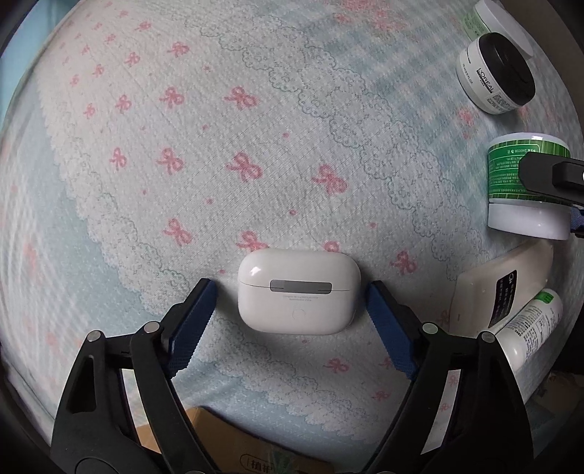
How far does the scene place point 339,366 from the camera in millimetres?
110

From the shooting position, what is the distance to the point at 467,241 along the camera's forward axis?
10.2 centimetres

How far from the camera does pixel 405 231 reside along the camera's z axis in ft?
0.334

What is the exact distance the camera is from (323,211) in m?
0.101

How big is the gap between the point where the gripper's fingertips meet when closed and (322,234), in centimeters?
4.6

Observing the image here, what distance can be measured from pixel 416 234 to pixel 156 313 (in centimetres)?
15.0

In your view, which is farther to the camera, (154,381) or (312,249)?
(312,249)

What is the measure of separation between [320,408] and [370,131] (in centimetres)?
16.7

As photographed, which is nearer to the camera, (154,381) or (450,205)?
(154,381)

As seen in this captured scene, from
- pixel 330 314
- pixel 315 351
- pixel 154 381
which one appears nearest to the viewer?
pixel 154 381

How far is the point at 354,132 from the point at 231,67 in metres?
0.073

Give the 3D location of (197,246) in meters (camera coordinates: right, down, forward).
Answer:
(-0.046, 0.007, 0.103)

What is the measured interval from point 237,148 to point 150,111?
0.062m

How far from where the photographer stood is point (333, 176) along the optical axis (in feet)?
0.324

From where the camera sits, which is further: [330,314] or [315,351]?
[315,351]

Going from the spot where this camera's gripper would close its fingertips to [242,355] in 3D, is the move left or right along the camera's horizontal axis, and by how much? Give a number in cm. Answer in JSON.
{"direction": "left", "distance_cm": 2.6}

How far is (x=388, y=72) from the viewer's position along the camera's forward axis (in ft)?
0.298

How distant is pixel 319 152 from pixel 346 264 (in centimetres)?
5.1

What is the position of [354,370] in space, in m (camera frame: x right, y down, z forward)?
(0.038, 0.082, 0.110)

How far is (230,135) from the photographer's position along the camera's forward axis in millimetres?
97

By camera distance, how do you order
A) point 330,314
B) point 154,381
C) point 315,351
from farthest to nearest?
point 315,351, point 330,314, point 154,381

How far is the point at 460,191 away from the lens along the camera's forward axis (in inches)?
3.86

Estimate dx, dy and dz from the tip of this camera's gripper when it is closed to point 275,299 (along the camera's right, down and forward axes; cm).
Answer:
(-0.6, -0.8, -4.5)

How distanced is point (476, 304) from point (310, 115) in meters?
0.137

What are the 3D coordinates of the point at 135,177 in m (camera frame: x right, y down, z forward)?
(-0.085, -0.030, 0.100)

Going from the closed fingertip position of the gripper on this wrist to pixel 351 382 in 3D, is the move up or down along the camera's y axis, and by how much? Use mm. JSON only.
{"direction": "down", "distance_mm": 57}

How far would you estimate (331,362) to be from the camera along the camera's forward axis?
110 mm
